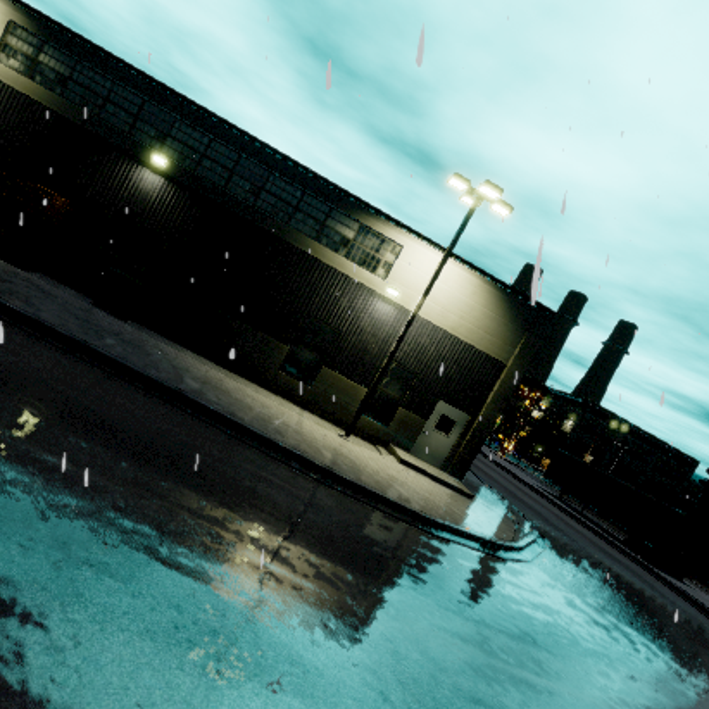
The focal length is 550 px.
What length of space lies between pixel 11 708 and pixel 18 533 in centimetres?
202

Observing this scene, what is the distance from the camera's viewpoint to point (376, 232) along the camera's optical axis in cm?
2135

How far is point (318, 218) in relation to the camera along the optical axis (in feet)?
69.0

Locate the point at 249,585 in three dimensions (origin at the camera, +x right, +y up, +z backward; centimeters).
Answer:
(-129, -281, -654)

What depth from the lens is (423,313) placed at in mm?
21893

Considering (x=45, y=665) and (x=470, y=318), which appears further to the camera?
(x=470, y=318)

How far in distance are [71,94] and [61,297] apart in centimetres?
855

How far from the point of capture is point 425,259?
2169cm

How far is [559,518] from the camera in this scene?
34.9 m

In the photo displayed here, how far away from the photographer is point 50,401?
8.55 metres

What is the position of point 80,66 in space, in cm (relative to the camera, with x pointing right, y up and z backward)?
(-983, 1025, -1919)

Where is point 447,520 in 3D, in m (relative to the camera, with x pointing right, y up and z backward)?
(2.51, -4.58, -15.35)

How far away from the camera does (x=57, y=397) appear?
29.1ft

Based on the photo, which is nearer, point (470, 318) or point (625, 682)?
point (625, 682)

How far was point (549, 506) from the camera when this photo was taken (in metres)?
39.1

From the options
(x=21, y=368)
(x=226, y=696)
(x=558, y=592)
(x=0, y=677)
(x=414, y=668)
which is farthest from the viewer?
(x=558, y=592)

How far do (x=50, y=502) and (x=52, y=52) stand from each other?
19.5 m

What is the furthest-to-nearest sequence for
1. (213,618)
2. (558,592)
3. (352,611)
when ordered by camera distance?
1. (558,592)
2. (352,611)
3. (213,618)

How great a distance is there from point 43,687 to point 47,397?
5.96m

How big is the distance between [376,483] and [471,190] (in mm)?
11065

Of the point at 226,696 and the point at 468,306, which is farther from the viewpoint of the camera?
the point at 468,306

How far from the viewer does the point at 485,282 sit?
2215cm

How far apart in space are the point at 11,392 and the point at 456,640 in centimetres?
778
